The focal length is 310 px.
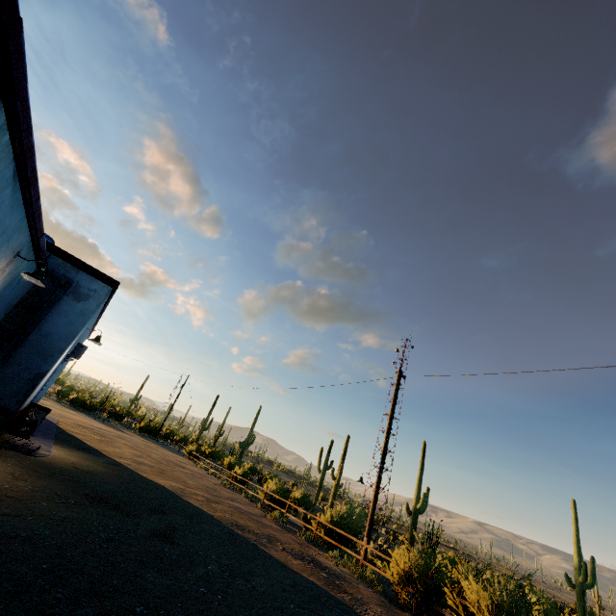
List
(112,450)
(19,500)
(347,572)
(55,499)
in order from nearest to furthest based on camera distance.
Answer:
1. (19,500)
2. (55,499)
3. (347,572)
4. (112,450)

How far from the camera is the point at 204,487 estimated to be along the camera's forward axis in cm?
1478

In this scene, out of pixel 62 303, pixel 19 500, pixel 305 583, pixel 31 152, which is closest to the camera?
pixel 31 152

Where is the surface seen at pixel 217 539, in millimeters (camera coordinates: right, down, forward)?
(-2058, 5237, 6969)

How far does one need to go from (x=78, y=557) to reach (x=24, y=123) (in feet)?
17.5

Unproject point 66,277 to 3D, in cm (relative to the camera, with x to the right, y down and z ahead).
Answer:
(-710, -89, 907)

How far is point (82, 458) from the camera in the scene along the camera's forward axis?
33.1ft

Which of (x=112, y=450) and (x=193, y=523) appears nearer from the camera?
(x=193, y=523)

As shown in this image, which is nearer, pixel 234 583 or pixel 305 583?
pixel 234 583

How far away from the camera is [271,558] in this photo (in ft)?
24.1

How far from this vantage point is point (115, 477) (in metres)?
8.89

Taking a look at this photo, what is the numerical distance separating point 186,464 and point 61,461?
1854cm

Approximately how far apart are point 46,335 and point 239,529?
7.70 m

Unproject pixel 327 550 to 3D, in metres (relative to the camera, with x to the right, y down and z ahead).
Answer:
(0.81, 9.90, 12.59)

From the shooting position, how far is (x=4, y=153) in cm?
389

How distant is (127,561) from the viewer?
13.9 feet

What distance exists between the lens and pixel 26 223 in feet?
18.8

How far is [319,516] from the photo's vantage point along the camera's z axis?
13.0 m

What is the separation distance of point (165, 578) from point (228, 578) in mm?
1306

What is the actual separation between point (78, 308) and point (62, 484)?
490 cm

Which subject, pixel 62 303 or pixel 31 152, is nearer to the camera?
pixel 31 152

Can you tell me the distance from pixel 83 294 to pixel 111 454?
314 inches

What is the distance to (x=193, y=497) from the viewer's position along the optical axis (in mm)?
10875
